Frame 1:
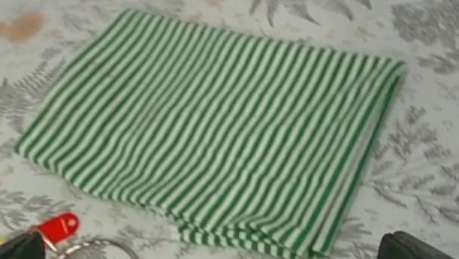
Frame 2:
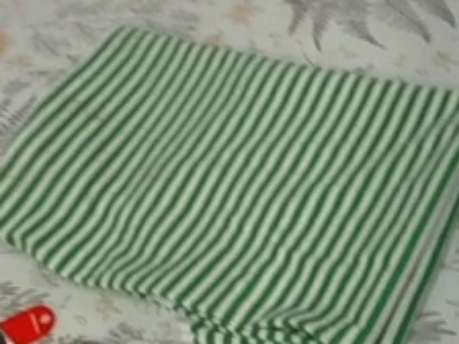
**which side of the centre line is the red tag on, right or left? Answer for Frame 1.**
left

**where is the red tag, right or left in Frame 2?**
left

